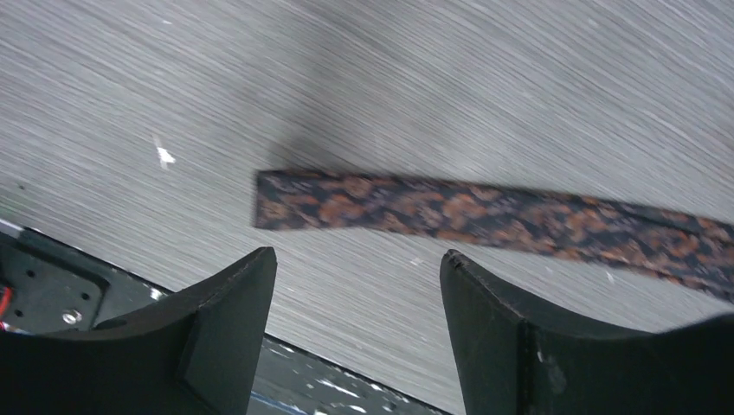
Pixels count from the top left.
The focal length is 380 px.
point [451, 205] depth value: 26 centimetres
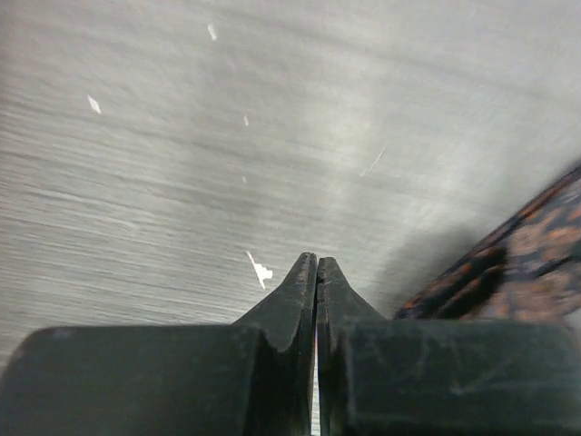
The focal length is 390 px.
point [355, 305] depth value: 10 centimetres
